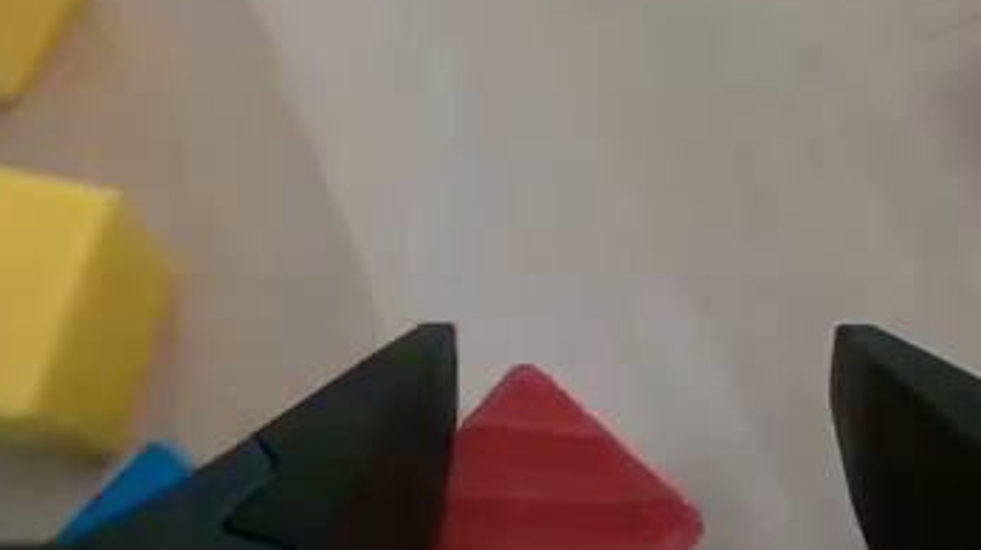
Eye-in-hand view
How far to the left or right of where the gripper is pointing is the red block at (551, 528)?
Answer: Left 1.1 cm
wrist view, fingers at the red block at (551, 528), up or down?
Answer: Down
